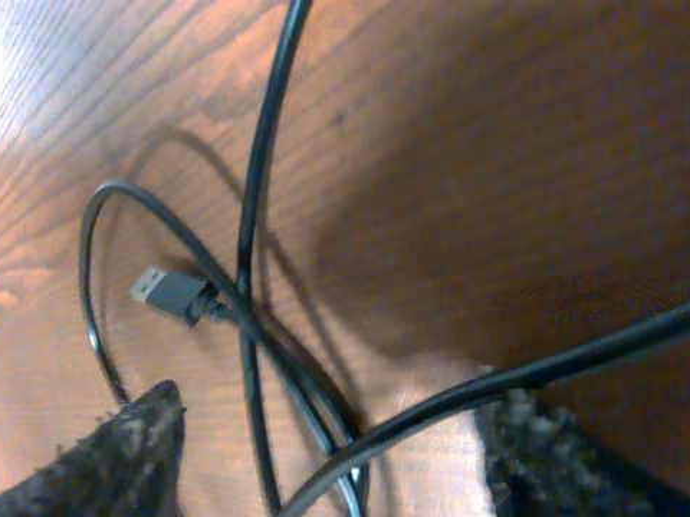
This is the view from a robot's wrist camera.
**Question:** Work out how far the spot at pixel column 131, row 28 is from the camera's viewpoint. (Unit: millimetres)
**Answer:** 164 millimetres

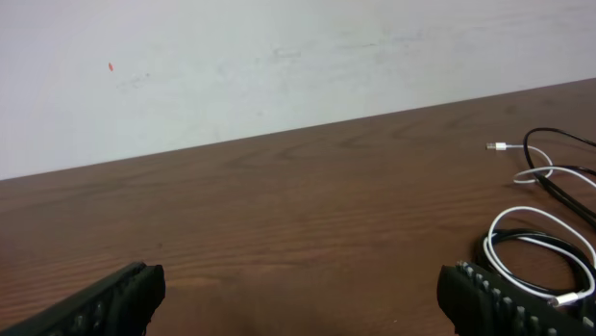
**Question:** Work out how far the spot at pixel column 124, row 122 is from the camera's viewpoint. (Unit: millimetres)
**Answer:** 566 millimetres

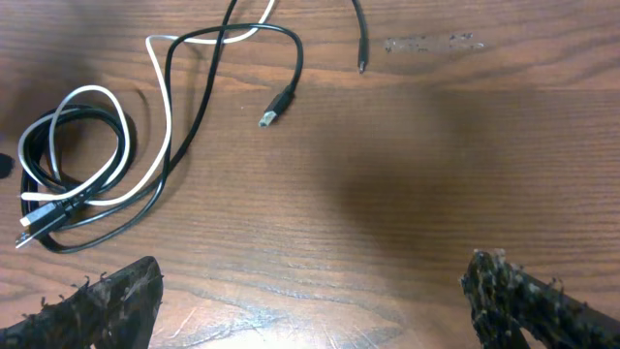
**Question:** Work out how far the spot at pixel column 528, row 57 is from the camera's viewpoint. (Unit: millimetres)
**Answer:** 251 millimetres

